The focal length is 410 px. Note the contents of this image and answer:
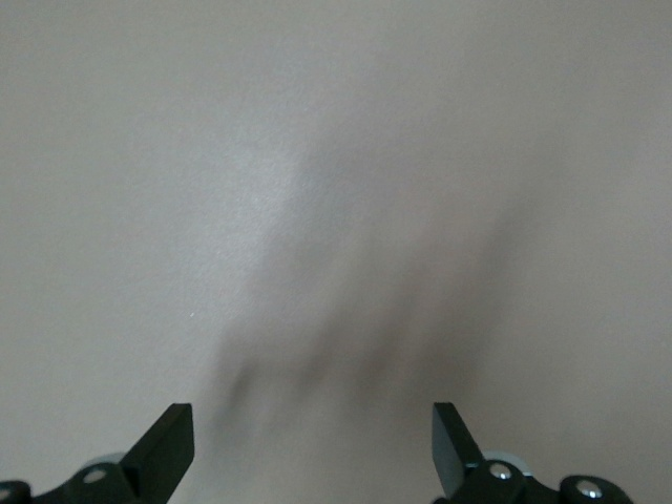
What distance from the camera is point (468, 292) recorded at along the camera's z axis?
0.675 ft

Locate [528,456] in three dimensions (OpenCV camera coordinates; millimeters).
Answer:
(97, 103, 207)

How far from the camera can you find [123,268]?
0.646 feet

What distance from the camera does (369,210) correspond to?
203 millimetres

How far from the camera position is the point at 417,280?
0.671 ft

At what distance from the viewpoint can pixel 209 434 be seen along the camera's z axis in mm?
200

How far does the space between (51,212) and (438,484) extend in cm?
23.4

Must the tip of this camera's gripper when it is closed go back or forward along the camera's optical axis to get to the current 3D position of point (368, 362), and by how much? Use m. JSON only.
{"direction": "forward", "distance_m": 0.039}

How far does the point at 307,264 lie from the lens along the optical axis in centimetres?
20.2

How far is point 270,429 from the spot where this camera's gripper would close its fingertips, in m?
0.050

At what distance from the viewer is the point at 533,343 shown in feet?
0.681

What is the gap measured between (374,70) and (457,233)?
9.1cm

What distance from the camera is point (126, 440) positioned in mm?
198

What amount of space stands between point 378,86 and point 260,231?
93 mm

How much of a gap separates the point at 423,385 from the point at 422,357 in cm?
1.4

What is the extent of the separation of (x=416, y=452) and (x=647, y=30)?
24.6 centimetres

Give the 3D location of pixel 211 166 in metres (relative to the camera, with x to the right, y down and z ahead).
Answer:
(-0.062, -0.044, 0.199)

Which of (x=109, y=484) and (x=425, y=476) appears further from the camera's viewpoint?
(x=425, y=476)

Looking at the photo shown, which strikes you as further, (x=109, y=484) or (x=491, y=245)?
(x=491, y=245)

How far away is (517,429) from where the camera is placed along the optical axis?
0.680 feet

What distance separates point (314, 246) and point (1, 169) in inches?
6.07

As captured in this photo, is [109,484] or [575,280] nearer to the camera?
[109,484]

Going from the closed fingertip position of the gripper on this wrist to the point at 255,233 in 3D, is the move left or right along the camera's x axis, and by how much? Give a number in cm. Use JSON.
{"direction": "left", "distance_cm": 3.1}

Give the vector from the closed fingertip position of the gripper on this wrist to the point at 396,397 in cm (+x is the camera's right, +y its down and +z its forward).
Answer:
(3.9, 0.8, 4.0)

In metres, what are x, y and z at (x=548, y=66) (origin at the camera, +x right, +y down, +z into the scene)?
(0.107, -0.097, 0.207)
